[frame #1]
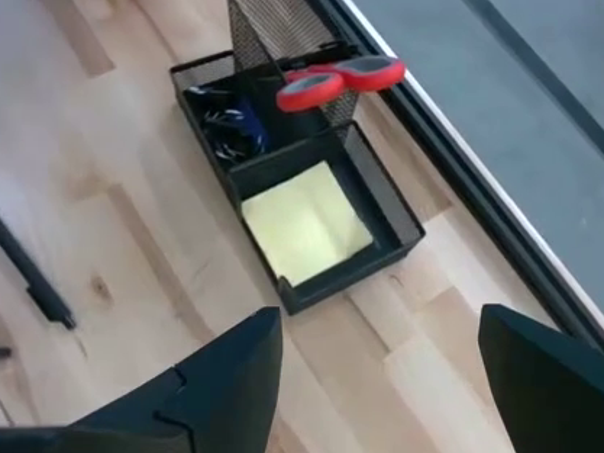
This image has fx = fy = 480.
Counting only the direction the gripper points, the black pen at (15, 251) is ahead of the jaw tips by 0.207 metres.
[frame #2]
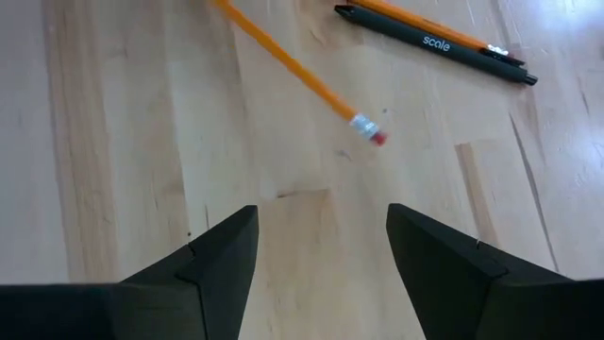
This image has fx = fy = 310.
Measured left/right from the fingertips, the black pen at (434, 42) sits 0.079 metres right.
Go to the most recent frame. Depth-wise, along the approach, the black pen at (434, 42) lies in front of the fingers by 0.124 metres.
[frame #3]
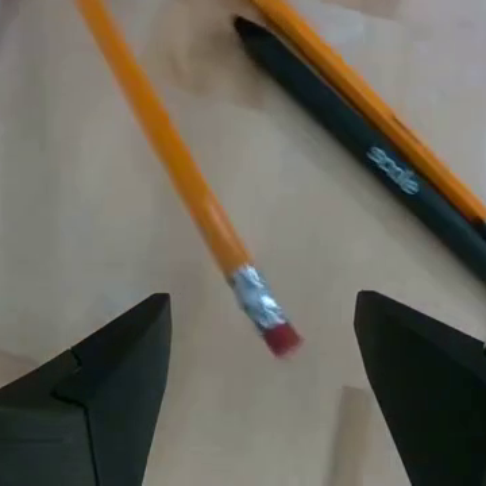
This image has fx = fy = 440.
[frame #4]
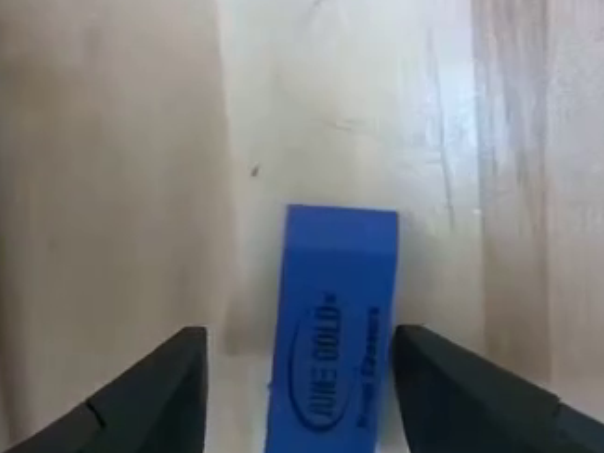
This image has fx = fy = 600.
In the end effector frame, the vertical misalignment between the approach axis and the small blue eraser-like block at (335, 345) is 0.005 metres up.
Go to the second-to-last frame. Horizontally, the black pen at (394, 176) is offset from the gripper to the right.
